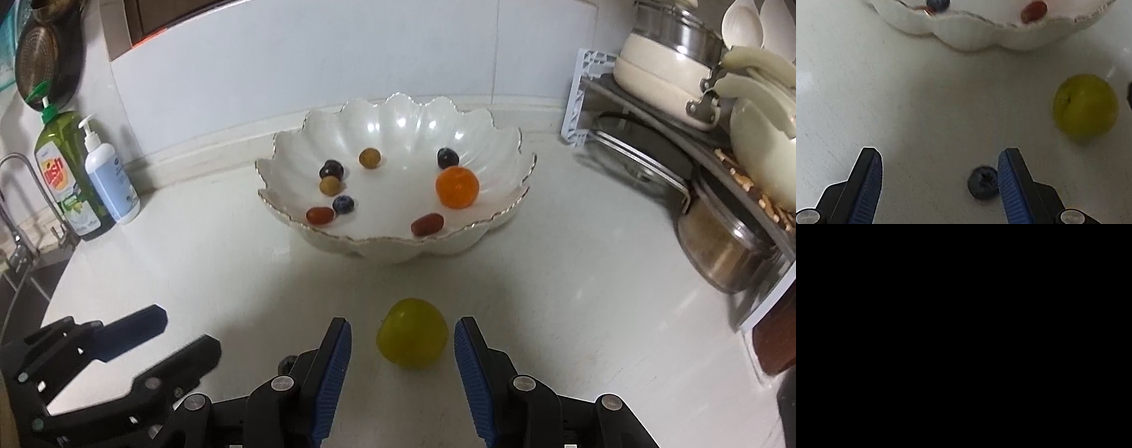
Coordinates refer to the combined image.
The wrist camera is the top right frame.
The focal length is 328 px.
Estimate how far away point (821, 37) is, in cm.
29.5
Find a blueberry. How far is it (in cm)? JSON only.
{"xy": [983, 180], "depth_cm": 19.4}
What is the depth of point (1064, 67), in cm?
27.8
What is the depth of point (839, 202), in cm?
8.4
